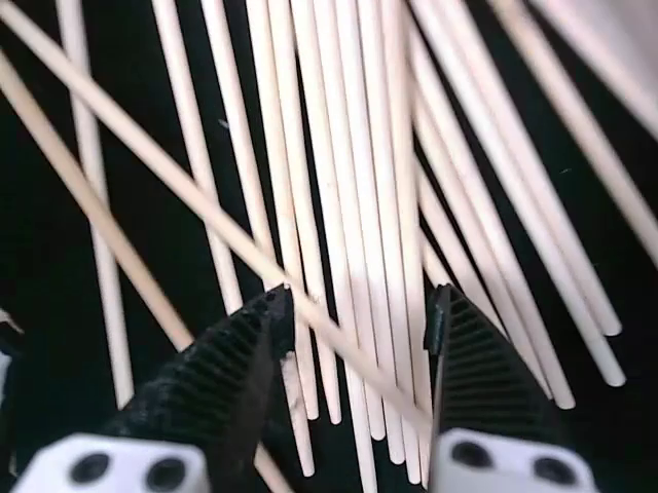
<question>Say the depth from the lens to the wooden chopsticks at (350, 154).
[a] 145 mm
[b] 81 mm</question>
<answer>a</answer>
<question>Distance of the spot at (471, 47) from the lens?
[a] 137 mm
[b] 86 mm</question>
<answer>a</answer>
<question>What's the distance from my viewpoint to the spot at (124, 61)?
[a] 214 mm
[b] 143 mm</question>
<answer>b</answer>
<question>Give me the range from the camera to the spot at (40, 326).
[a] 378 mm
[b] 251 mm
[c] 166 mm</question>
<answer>c</answer>
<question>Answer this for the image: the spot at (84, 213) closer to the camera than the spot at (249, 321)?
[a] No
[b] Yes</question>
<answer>a</answer>
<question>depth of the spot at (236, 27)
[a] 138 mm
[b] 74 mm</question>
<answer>a</answer>
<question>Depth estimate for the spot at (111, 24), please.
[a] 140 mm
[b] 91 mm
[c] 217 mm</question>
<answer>a</answer>
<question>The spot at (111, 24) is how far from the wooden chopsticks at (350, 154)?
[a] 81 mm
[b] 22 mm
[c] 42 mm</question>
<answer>a</answer>
